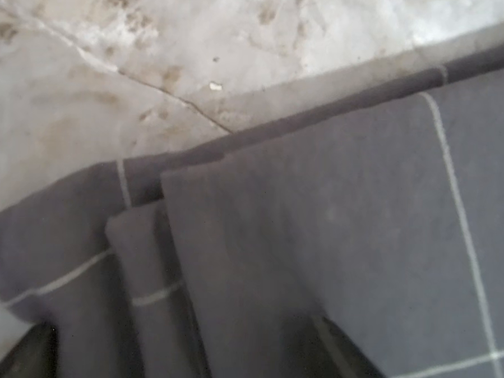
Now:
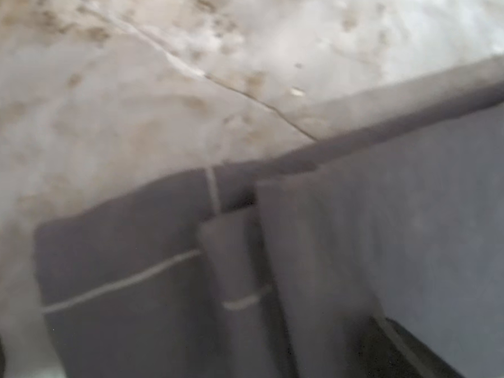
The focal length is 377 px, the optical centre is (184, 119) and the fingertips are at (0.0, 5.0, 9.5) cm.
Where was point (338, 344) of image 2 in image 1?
[249, 337]
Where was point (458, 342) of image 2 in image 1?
[377, 336]
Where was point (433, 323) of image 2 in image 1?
[351, 317]
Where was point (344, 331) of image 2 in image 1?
[257, 325]
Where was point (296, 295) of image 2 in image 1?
[203, 289]
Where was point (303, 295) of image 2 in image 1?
[210, 288]
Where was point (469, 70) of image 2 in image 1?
[391, 61]
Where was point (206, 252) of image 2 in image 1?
[114, 247]
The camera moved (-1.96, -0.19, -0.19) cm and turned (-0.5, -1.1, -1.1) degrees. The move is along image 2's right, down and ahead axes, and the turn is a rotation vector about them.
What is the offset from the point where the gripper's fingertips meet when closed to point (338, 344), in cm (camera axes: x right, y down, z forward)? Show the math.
Match in image 1: (249, 337)
Lens distortion: small
Without the rotation = (249, 337) rotated by (0.5, 1.1, 1.1) degrees = (252, 335)
Parallax in x = 252 - 338 = -86 px
Pixels from centre = 252 - 184 = 68 px
Depth = (focal length · move right - pixels from centre · move ahead) / parallax = (377 · (-1.96) - 68 · (-0.19)) / (-86) = (-738.92 - (-12.92)) / (-86) = -726 / (-86) = 8.4 cm
Right of the camera ≈ 3.4 cm
Down from the camera ≈ 4.7 cm
Offset = (right, down, depth) - fingertips = (3.4, 4.7, 8.4) - (0.0, 5.0, 9.5) = (3.4, -0.3, -1.1) cm
If I closed now, would that point be between the fingertips? maybe
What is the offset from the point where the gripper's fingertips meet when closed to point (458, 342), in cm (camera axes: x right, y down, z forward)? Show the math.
Match in image 1: (377, 336)
Lens distortion: small
Without the rotation = (377, 336) rotated by (0.5, 1.1, 1.1) degrees = (381, 338)
Parallax in x = 381 - 458 = -77 px
Pixels from centre = 381 - 184 = 197 px
Depth = (focal length · move right - pixels from centre · move ahead) / parallax = (377 · (-1.96) - 197 · (-0.19)) / (-77) = (-738.92 - (-37.43)) / (-77) = -701.49 / (-77) = 9.1 cm
Right of the camera ≈ 6.7 cm
Down from the camera ≈ 5.1 cm
Offset = (right, down, depth) - fingertips = (6.7, 5.1, 9.1) - (0.0, 5.0, 9.5) = (6.7, 0.1, -0.4) cm
If I closed now, would that point be between the fingertips? no
